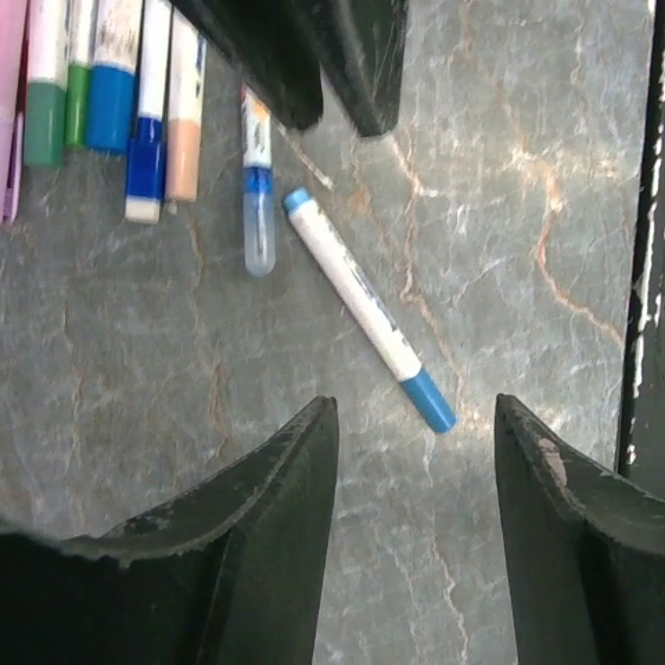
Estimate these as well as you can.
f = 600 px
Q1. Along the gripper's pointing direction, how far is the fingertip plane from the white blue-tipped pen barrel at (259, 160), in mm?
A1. The along-axis distance from the fingertips to the white blue-tipped pen barrel at (259, 160) works out to 127 millimetres.

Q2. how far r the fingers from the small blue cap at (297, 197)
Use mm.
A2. The gap between the jaw tips and the small blue cap at (297, 197) is about 134 millimetres.

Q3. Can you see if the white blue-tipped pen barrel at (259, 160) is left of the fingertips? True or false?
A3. True

